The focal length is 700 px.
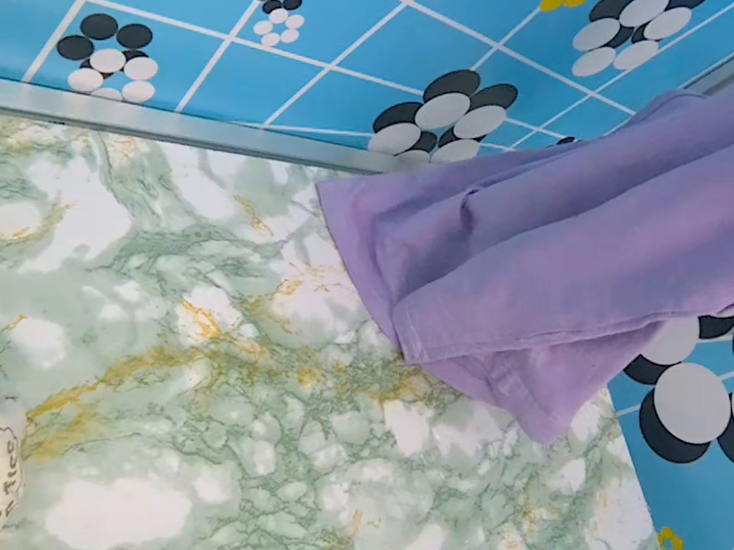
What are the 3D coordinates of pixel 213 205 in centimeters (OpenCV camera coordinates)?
(-11.8, -5.2, 53.0)

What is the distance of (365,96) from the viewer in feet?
2.04

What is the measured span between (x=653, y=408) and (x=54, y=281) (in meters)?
0.65

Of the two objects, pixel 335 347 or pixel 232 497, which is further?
pixel 335 347

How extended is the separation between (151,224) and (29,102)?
117 millimetres

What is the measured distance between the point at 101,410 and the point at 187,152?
201mm

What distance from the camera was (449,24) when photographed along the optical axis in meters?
0.56

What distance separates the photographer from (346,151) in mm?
679

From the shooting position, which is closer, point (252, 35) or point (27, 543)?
point (27, 543)

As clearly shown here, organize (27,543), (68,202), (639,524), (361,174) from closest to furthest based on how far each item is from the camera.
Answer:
(27,543) → (68,202) → (361,174) → (639,524)

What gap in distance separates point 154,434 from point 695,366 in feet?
1.93

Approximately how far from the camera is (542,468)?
66.9cm

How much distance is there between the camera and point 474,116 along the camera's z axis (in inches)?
27.70

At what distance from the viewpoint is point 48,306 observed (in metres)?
0.42

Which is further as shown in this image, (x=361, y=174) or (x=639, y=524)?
(x=639, y=524)

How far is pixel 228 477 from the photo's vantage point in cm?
46.3

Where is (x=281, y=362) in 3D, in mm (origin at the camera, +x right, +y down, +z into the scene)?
(-64, 58, 522)

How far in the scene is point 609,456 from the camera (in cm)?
74.3

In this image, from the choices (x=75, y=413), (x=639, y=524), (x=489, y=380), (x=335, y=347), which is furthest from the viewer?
(x=639, y=524)

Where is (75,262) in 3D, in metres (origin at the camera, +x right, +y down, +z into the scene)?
(-0.189, -0.009, 0.444)

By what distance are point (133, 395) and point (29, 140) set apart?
0.17 meters

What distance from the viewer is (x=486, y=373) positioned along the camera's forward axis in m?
0.61

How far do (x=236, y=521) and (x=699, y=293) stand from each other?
12.00 inches
